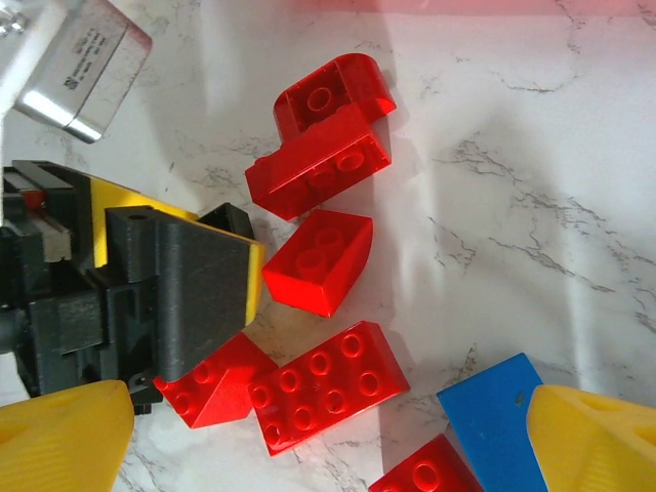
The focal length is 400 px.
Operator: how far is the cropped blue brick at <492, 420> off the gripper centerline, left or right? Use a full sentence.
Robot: The sideways correction needed to align the end effector with the cropped blue brick at <492, 420> is 51 millimetres right.
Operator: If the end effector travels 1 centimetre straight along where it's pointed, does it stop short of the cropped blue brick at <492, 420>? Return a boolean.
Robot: True
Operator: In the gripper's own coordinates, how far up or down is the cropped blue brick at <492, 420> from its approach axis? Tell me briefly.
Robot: Move 29 millimetres down.
